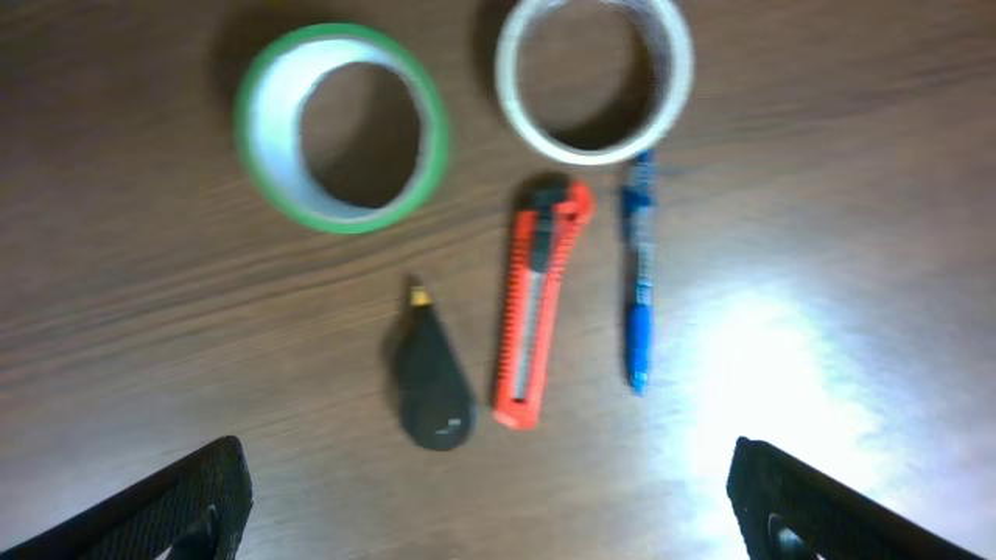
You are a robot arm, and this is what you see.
Operator: Suppose the green tape roll moved straight down the image without any sideways drift. Would it end up in the left half of the frame?
Robot: yes
Operator: Which border of the image, left or right, is farther from the green tape roll?
Robot: right
